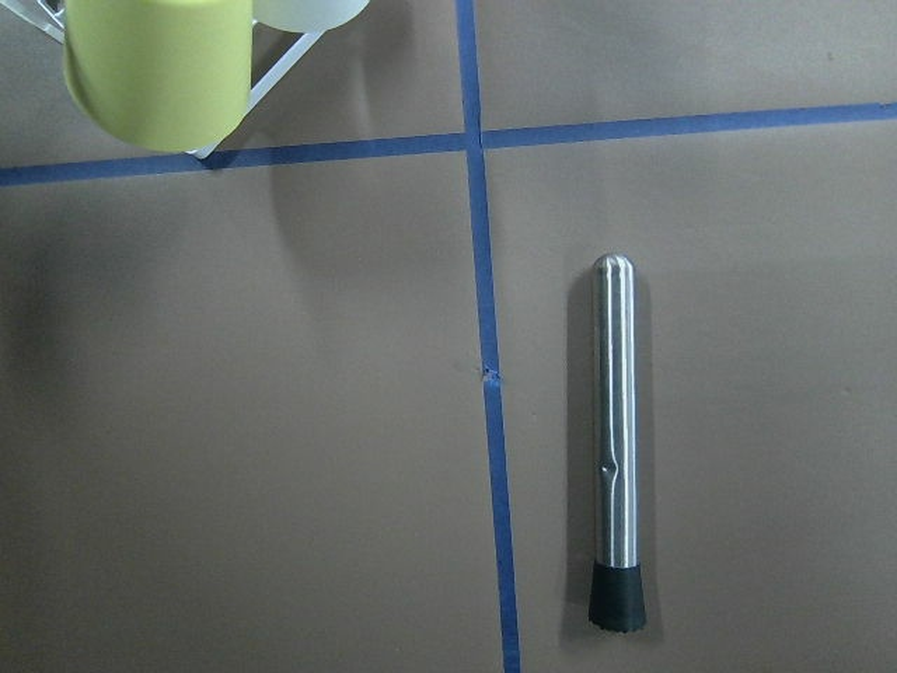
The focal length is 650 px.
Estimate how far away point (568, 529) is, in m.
0.382
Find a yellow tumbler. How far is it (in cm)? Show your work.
Position in the image: (157, 69)
Edges: (66, 75), (250, 75)
Span in pixels = 250 − 66 = 184 px
Real span ≈ 7.0 cm
Distance from the camera = focal length × real span / span in pixels = 650 × 7.0 / 184 = 24.7 cm
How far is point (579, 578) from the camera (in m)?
0.384
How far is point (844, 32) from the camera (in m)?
0.367
